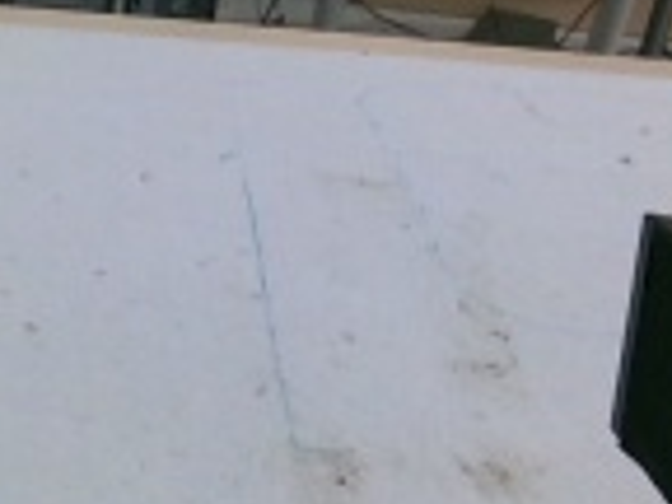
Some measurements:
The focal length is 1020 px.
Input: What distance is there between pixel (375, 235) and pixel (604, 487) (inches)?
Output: 4.3 inches
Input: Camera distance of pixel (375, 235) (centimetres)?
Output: 32.0 centimetres
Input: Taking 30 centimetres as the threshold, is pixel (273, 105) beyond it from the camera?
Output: yes
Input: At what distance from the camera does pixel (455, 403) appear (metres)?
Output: 0.254 metres
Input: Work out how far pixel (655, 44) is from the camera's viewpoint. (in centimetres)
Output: 143.7 centimetres
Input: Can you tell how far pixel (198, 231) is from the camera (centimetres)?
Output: 30.6 centimetres
